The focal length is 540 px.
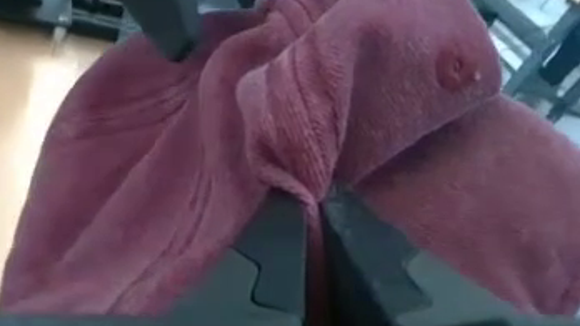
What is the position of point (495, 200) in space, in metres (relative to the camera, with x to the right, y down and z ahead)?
(0.045, 0.008, 0.124)

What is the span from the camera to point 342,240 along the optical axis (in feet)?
0.262

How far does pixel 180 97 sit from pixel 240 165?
0.134ft

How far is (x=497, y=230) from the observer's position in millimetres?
123

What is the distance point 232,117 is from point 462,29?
0.055 m

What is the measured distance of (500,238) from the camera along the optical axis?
0.122 m

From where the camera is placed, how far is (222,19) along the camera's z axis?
149mm

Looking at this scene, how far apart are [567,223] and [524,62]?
326.1 centimetres

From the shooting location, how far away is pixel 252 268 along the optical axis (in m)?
0.070

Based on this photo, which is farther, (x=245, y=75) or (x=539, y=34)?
(x=539, y=34)

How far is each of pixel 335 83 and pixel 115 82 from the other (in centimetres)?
7.2

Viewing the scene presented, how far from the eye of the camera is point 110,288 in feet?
0.404

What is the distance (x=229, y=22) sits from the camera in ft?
0.483

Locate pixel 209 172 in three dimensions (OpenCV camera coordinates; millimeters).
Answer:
(-18, 2, 122)

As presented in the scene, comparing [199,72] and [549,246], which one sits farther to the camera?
[199,72]

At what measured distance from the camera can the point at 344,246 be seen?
7.8 centimetres

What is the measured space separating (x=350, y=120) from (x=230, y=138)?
26 millimetres

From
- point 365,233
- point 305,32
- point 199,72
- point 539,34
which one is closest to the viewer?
point 365,233

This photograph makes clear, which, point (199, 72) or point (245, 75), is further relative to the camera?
point (199, 72)

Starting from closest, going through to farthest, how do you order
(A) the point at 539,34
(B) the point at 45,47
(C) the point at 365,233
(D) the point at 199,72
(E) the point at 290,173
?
(C) the point at 365,233, (E) the point at 290,173, (D) the point at 199,72, (B) the point at 45,47, (A) the point at 539,34

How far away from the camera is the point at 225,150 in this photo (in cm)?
11.9

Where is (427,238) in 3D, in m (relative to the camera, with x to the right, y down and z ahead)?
(0.029, 0.016, 0.120)

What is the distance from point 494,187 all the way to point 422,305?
0.069 meters
